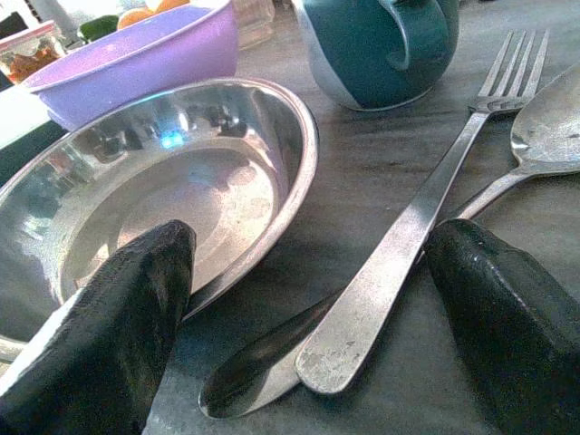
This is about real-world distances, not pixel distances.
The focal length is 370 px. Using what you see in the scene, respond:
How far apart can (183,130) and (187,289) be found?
0.403 feet

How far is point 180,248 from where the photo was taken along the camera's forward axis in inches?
3.54

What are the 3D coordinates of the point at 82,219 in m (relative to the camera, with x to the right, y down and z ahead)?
(-0.099, 0.006, 0.179)

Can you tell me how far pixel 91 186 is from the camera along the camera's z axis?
0.622 ft

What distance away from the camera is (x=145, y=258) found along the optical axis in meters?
0.074

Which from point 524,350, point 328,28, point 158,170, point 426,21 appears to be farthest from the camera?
point 158,170

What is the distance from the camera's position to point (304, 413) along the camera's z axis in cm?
8.1

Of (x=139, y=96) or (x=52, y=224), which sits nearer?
(x=52, y=224)

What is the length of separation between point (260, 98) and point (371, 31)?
5.4cm

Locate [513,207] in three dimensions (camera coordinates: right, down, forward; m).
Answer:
(0.067, 0.000, 0.105)

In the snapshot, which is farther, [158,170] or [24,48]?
[24,48]

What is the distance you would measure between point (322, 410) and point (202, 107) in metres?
0.157

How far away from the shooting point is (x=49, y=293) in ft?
0.471

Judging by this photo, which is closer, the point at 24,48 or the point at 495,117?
the point at 495,117

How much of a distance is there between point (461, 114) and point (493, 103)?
0.013 metres

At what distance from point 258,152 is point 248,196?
2.4 centimetres

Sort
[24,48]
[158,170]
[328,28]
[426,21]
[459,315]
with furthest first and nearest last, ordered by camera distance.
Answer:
[24,48], [158,170], [328,28], [426,21], [459,315]

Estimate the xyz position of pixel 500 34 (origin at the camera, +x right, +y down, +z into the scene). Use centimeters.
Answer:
(11.9, -9.4, 19.7)

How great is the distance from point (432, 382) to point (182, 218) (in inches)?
4.66

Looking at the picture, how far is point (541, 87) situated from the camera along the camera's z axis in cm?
14.6

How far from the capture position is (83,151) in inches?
7.49

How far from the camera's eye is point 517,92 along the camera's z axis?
14.8 centimetres

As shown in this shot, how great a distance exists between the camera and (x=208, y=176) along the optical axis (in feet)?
0.580
